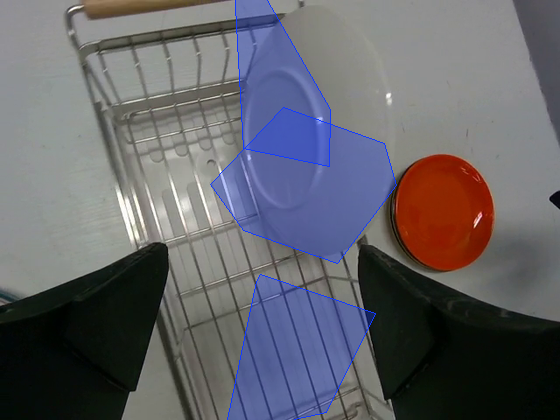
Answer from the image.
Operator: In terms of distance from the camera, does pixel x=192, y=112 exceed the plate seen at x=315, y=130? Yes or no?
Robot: yes
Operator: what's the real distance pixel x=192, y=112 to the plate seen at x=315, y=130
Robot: 21.3 cm
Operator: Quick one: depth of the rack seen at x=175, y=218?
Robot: 38.2 cm
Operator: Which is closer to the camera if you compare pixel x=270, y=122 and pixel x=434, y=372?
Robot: pixel x=434, y=372
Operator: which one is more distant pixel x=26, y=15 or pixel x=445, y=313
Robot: pixel x=26, y=15
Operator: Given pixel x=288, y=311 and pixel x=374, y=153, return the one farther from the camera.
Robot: pixel x=288, y=311
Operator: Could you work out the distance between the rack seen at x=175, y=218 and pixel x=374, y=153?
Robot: 24.4 cm
